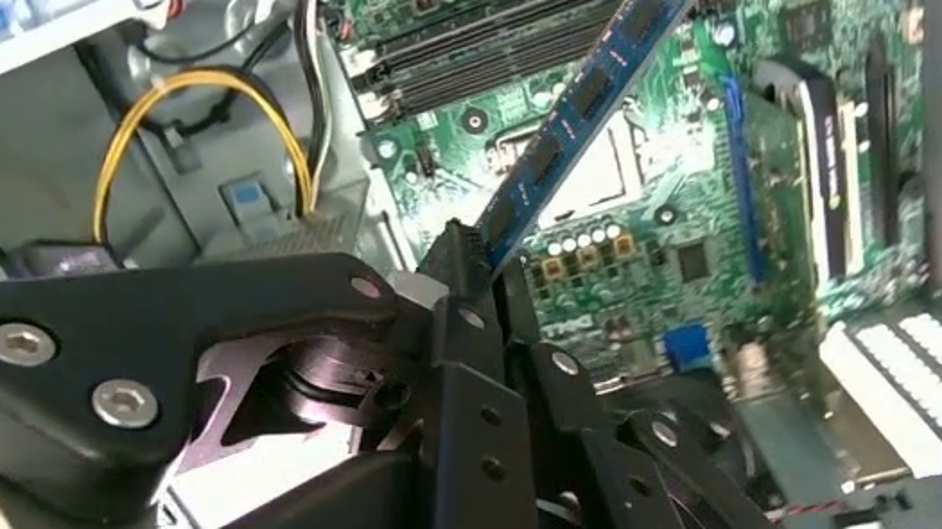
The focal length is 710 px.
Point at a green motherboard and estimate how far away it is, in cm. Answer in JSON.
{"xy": [684, 225], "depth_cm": 35.1}
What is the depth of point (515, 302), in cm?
14.4
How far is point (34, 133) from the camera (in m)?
0.25
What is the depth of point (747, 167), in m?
0.32
